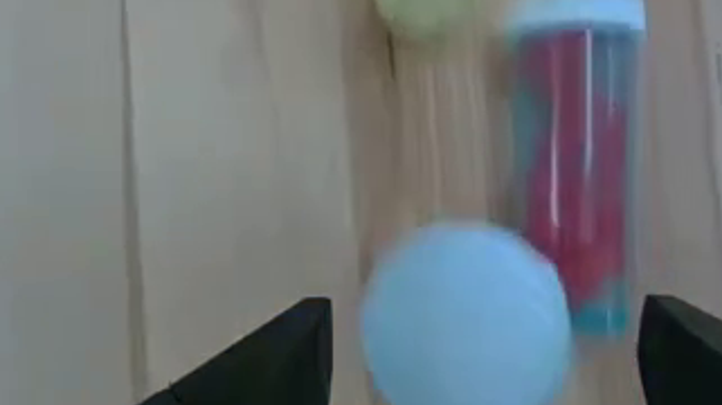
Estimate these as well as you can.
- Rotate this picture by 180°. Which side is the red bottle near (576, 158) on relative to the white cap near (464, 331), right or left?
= left
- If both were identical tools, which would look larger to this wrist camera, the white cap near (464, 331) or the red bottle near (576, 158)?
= the white cap
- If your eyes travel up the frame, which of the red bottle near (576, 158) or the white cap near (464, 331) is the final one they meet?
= the red bottle
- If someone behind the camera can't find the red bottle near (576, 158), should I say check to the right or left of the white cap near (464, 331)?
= right
